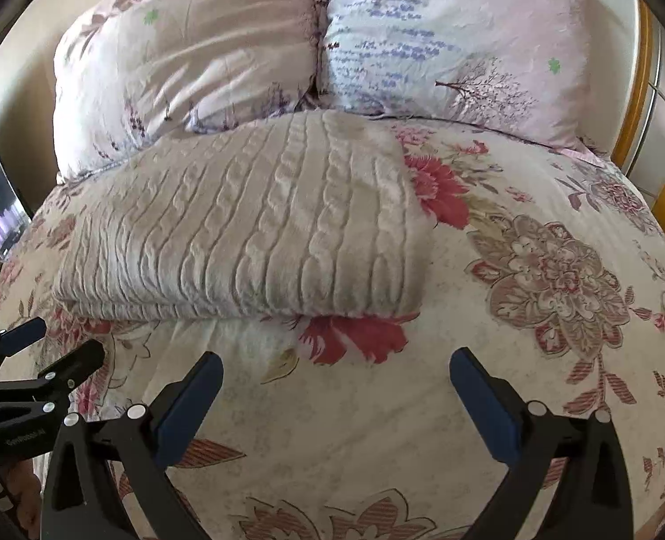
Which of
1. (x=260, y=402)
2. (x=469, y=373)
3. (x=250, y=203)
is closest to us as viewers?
(x=469, y=373)

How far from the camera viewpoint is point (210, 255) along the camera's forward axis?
114 mm

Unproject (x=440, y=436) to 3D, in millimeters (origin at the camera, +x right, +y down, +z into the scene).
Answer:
(46, 71, 94)

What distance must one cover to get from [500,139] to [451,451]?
14.31 inches

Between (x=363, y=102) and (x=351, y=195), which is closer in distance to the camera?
(x=351, y=195)

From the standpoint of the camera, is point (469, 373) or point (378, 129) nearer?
point (469, 373)

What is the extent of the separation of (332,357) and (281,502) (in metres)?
0.072

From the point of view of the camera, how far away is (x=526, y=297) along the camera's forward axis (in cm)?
13.7

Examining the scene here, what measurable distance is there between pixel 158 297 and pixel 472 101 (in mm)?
381

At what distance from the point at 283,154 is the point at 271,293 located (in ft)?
0.318

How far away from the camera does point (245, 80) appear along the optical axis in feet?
0.837

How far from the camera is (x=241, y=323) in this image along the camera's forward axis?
0.136 m

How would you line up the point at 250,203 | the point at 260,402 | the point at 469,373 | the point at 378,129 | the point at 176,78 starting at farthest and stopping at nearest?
the point at 176,78 → the point at 378,129 → the point at 250,203 → the point at 260,402 → the point at 469,373

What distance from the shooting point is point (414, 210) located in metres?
0.126

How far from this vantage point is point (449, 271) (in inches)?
5.98

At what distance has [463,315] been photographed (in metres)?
0.134

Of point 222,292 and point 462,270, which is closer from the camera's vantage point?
point 222,292

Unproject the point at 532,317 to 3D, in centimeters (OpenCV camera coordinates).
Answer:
(11.8, 2.8, 12.8)

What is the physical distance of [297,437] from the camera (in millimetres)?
99

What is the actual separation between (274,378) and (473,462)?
0.324 ft

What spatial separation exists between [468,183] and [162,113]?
0.374 m

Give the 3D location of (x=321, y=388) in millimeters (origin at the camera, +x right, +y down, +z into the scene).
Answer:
(-5, 53, 113)

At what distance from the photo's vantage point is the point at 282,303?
4.41 inches
